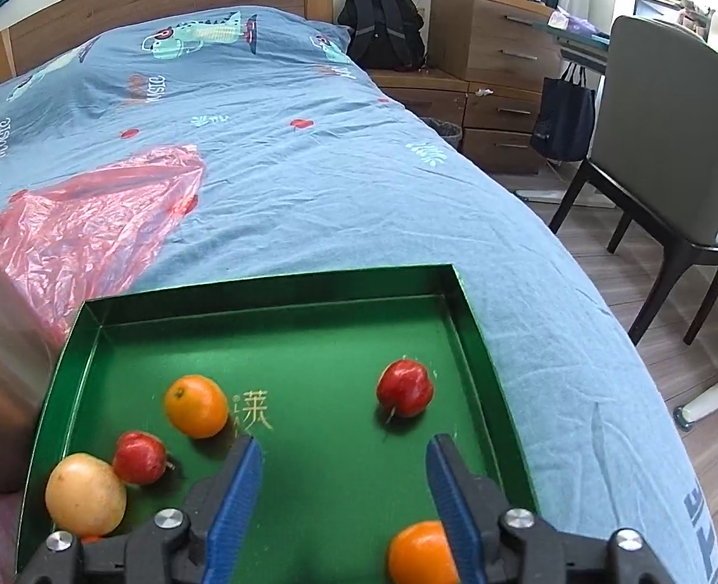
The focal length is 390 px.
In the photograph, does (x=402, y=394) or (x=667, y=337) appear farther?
(x=667, y=337)

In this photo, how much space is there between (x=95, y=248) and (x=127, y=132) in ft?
1.60

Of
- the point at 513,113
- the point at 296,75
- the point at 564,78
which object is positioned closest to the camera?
the point at 296,75

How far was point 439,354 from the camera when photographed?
266 mm

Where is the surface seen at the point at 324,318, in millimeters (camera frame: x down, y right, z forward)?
(20, -25, 288)

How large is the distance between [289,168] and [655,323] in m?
1.23

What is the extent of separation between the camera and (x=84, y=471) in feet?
0.51

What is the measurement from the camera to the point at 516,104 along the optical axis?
143.8 cm

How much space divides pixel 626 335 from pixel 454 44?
4.914 ft

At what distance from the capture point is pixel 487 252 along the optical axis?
0.35m

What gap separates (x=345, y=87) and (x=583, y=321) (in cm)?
79.9

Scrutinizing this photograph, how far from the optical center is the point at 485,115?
57.65 inches

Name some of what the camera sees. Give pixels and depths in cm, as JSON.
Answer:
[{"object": "shallow green metal tray", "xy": [483, 362], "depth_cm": 23.6}, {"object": "blue printed cover", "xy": [291, 169], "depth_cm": 47.6}, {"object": "glossy red apple", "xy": [405, 387], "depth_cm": 21.7}]

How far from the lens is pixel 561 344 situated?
0.26 m

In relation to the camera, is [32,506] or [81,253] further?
[81,253]

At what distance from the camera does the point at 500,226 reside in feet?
1.26

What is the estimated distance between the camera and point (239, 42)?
38.97 inches

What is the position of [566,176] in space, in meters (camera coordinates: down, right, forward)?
(-0.610, 1.043, 1.717)
